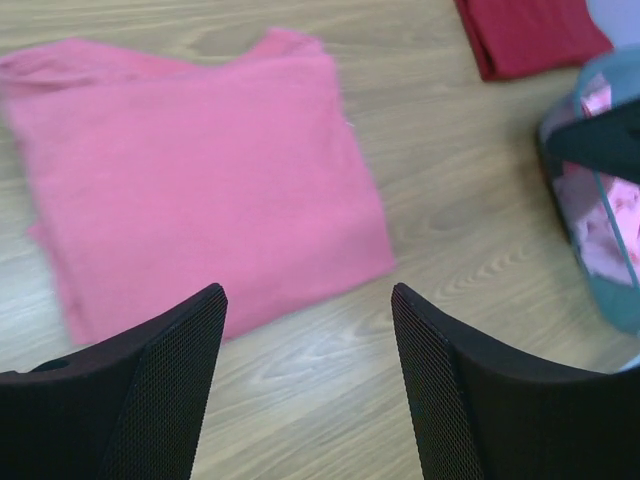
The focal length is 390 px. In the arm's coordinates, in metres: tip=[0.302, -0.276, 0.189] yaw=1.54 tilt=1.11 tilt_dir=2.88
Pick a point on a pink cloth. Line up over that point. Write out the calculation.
Pink cloth: pixel (183, 177)
Spot straight below the gripper: (222, 301)
Offset right in the picture: about -0.035 m
Offset up in the picture: about 0.098 m
Picture right, in the arm's axes = (cos(yaw), sin(yaw)) = (cos(1.54), sin(1.54)) = (0.031, 1.000)
Picture up, in the arm's axes = (-sin(yaw), cos(yaw)) = (-1.000, 0.031)
Move = offset right * picture right + offset up * picture up = -0.035 * (0.031, 1.000) + 0.098 * (-1.000, 0.031) = (-0.099, -0.032) m
Goal = tip + move = (0.302, -0.276) + (-0.099, -0.032) = (0.203, -0.308) m
Distance to move = sqrt((-0.099)^2 + (-0.032)^2) = 0.104 m
Lined up already (within 0.02 m)? 0.104 >= 0.02, so no
